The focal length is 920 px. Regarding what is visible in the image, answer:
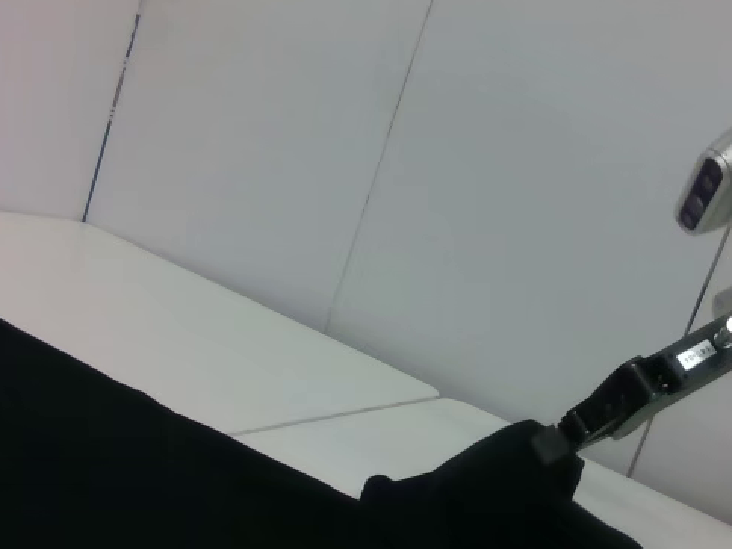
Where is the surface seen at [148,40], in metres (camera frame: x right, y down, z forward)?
(-0.264, -0.285, 1.144)

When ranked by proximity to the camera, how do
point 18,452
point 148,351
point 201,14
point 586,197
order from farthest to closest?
point 201,14
point 586,197
point 148,351
point 18,452

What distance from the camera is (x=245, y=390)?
745mm

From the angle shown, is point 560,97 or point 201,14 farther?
point 201,14

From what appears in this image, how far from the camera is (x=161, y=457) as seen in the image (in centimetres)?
54.9

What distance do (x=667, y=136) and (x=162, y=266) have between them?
576 mm

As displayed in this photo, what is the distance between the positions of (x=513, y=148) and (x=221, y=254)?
1.229 feet

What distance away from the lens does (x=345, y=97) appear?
103.5 centimetres

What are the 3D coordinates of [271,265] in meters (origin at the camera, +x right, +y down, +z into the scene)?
(-0.111, -0.011, 1.077)

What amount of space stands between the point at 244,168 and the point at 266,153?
0.035 meters

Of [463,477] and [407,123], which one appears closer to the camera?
[463,477]

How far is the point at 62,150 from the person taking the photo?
3.707ft

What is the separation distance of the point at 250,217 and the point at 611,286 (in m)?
0.428

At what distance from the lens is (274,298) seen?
107.5 cm

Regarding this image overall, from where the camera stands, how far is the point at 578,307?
0.917 metres

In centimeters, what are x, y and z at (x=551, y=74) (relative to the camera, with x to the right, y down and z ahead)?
(18.5, -19.9, 93.4)

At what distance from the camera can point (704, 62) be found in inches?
34.22

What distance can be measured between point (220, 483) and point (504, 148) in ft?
1.753

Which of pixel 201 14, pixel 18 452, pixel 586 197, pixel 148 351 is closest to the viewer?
pixel 18 452

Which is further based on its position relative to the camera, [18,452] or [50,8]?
[50,8]

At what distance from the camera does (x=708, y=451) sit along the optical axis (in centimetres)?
86.0

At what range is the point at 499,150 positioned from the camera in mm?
956

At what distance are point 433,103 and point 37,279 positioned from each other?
43.9 cm
